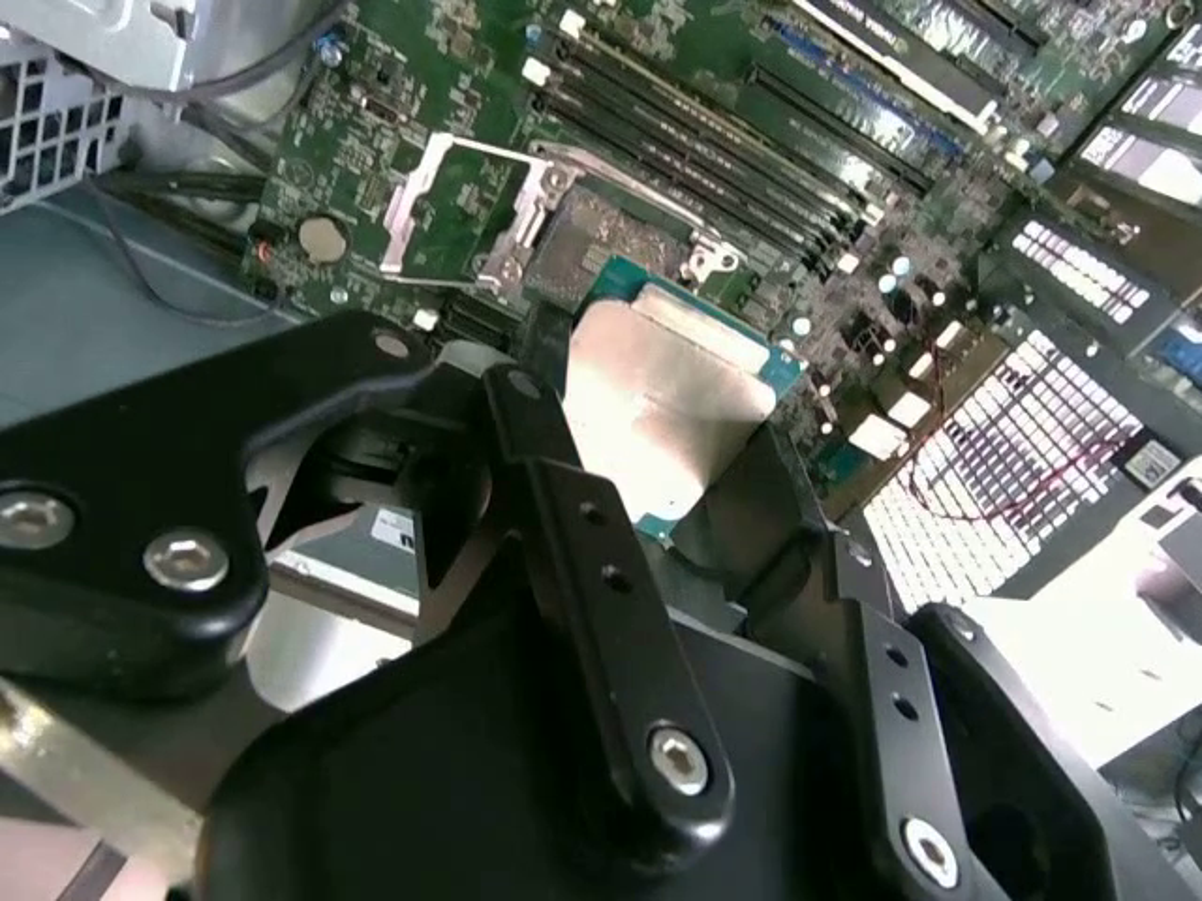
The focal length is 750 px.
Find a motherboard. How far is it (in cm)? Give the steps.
Pixel: (808, 164)
Endpoints: (252, 229), (1105, 229)
Apparent size = 1105 - 252 = 853 px
Actual size ≈ 32.8 cm
Depth = focal length · actual size / apparent size = 750 · 32.8 / 853 = 28.8 cm
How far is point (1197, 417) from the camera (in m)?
0.222
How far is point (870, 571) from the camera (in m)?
0.116
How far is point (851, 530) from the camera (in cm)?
35.9
